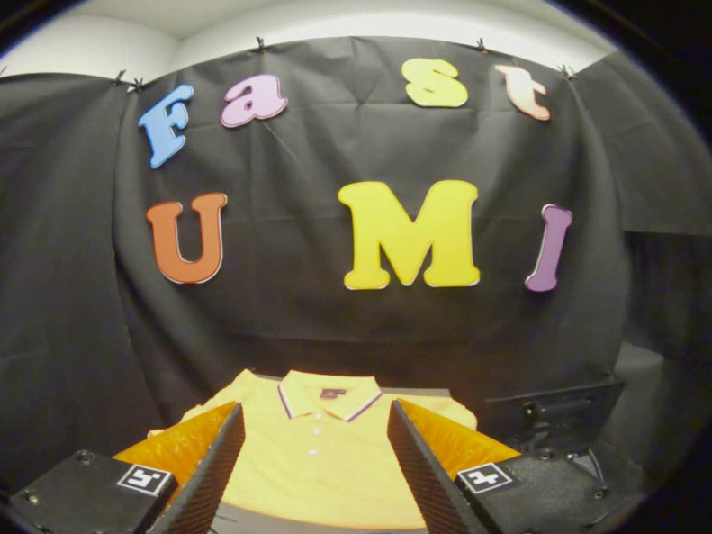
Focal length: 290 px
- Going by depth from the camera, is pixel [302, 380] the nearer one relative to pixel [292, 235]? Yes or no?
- yes
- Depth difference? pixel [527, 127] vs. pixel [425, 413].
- 52 cm
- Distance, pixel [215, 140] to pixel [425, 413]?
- 99 cm
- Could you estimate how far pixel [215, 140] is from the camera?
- 78 cm
